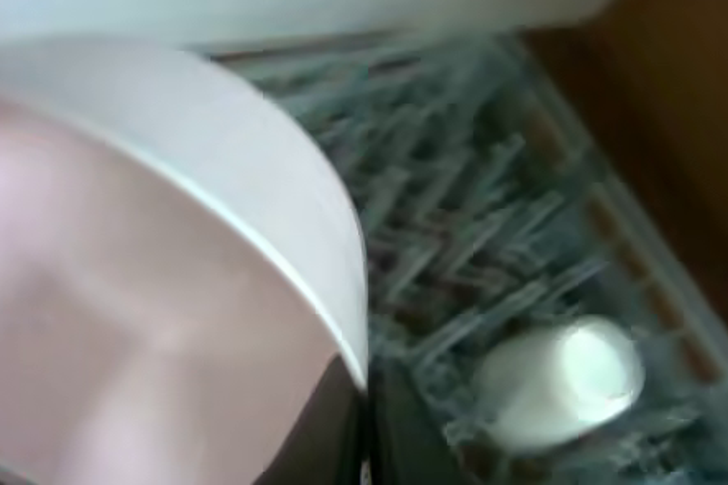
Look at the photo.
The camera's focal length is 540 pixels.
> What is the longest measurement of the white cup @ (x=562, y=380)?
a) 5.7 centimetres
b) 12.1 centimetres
b)
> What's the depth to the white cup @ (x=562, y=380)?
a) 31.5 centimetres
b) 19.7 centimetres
a)
